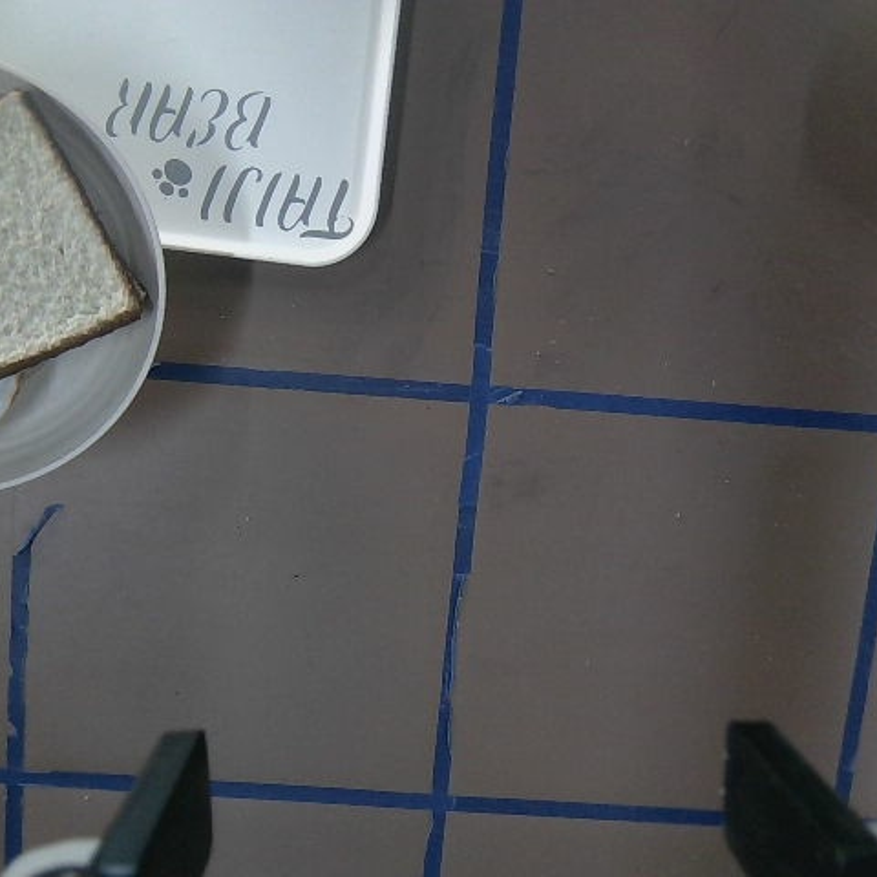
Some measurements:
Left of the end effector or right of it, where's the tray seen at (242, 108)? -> left
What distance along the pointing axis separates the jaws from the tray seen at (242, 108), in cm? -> 30.6
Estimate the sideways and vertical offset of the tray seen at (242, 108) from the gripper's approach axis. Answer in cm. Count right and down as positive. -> -9.4, -19.7
